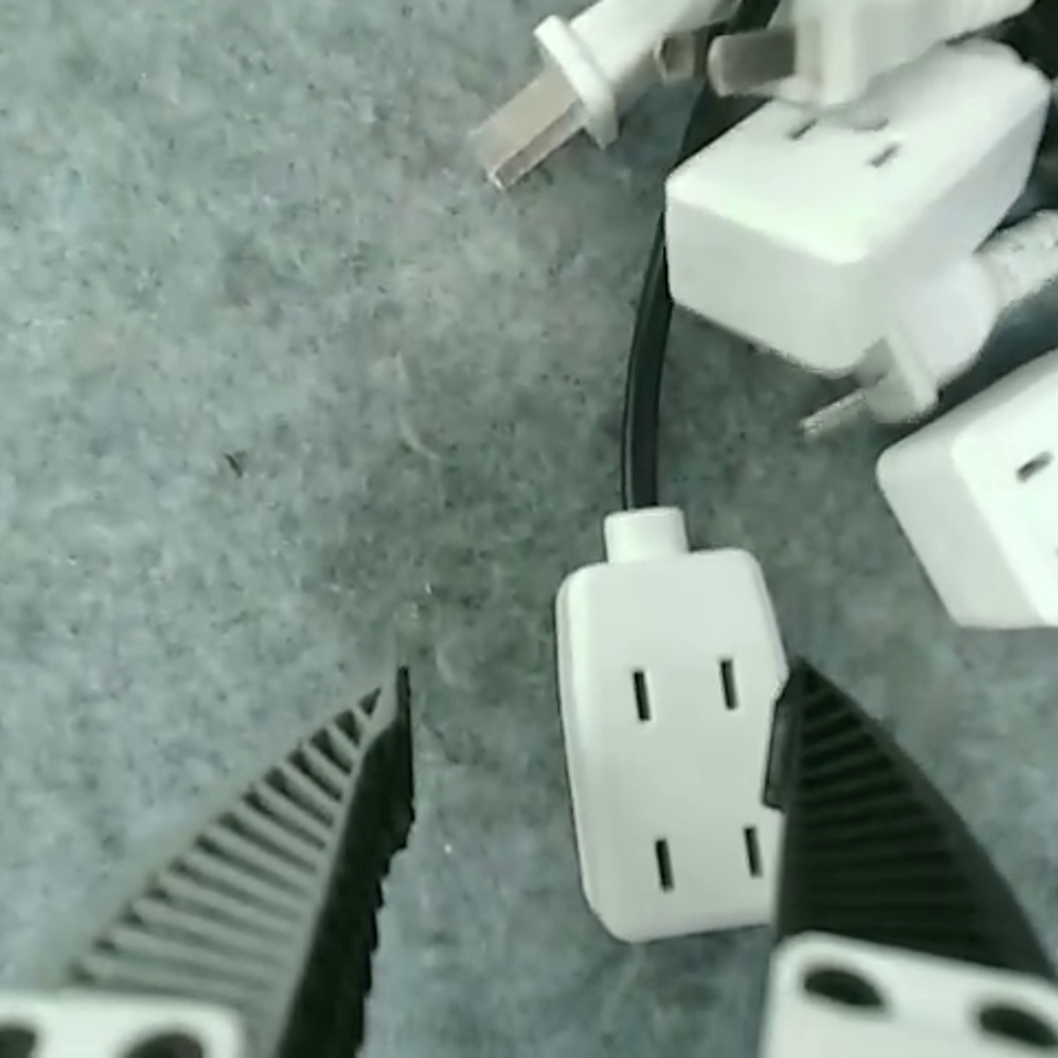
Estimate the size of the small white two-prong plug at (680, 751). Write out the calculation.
Actual size ≈ 4.8 cm
Opposite edges: (656, 509), (699, 930)
Size in the image = √((699 − 656)² + (930 − 509)²) = 423 px
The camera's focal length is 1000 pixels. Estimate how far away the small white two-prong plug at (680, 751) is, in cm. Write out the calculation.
Depth = focal length × actual size / size in the image = 1000 × 4.8 / 423 = 11.3 cm
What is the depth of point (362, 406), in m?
0.12
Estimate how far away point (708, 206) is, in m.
0.11
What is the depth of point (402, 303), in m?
0.12
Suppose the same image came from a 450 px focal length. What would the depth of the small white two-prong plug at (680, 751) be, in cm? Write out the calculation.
Depth = focal length × actual size / size in the image = 450 × 4.8 / 423 = 5.1 cm
